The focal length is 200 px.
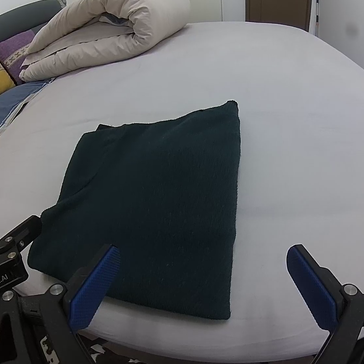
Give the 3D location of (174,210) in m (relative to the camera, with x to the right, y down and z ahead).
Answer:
(-0.007, 0.026, 0.182)

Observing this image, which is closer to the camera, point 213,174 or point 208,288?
point 208,288

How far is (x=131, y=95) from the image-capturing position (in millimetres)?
385

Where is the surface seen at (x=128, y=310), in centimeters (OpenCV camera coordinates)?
(-5.0, 11.0, 14.6)

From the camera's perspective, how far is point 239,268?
15.7cm

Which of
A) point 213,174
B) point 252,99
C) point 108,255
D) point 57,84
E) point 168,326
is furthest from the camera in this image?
point 57,84

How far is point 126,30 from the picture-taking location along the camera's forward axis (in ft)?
1.997

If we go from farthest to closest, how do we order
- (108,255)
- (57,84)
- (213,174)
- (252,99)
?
(57,84)
(252,99)
(213,174)
(108,255)

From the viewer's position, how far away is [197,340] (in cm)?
12.4

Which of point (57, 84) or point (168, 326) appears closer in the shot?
point (168, 326)

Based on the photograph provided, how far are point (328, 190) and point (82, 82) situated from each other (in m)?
0.716

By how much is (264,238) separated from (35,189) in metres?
0.327

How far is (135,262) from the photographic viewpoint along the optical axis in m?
0.160

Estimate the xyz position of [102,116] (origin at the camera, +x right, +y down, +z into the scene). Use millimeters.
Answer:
(-155, -125, 353)

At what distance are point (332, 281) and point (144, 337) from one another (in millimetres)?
147

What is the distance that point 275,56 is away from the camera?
1.478ft

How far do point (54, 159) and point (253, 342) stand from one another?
0.371 metres

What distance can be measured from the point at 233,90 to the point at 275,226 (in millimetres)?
265

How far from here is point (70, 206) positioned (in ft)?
0.688

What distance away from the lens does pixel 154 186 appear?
0.667ft

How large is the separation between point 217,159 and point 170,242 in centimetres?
10.1

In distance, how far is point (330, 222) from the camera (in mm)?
164

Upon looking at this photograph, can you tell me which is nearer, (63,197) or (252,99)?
(63,197)
